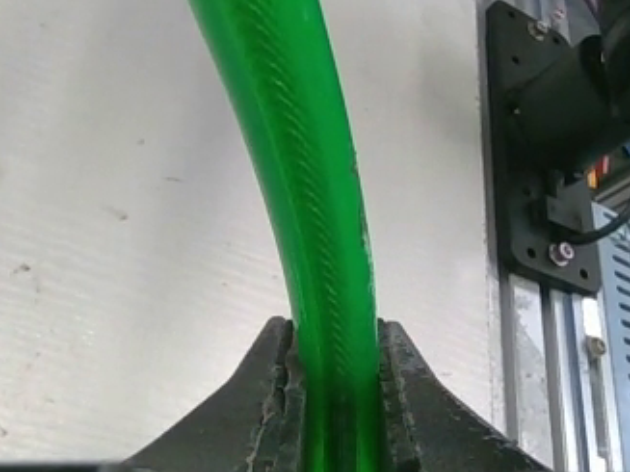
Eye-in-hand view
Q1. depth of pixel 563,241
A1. approximately 16.4 inches

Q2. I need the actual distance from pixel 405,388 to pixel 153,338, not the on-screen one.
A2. approximately 7.5 inches

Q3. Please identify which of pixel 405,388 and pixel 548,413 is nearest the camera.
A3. pixel 405,388

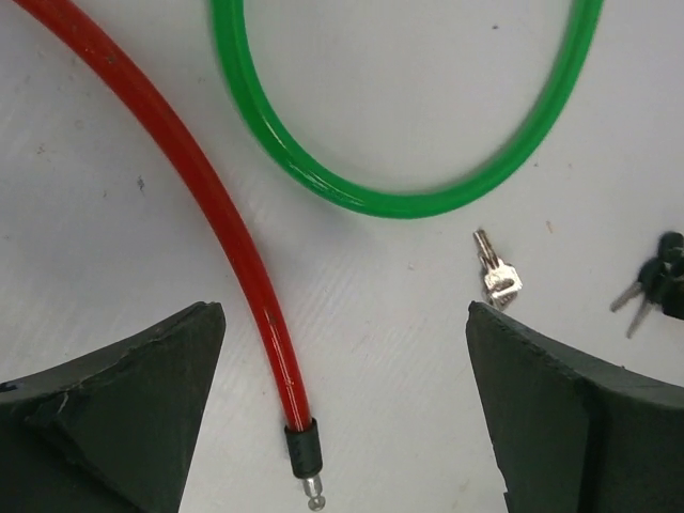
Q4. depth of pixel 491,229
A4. approximately 9.4 inches

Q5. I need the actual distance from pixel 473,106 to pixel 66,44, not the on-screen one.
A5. approximately 7.1 inches

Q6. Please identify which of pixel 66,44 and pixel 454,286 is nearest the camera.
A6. pixel 66,44

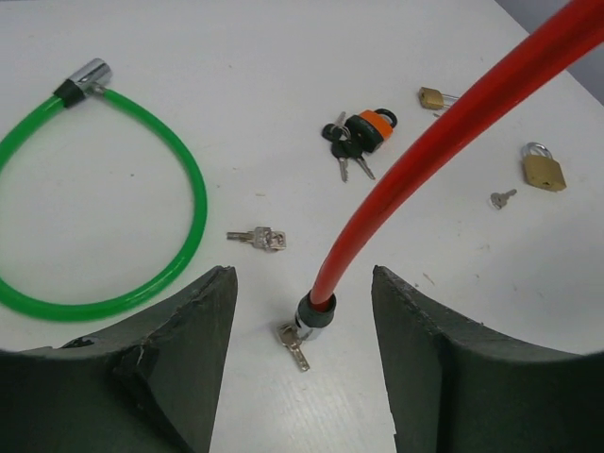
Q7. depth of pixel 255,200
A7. approximately 14.0 inches

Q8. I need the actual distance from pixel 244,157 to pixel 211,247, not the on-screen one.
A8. approximately 4.2 inches

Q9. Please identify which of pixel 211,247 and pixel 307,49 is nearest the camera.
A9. pixel 211,247

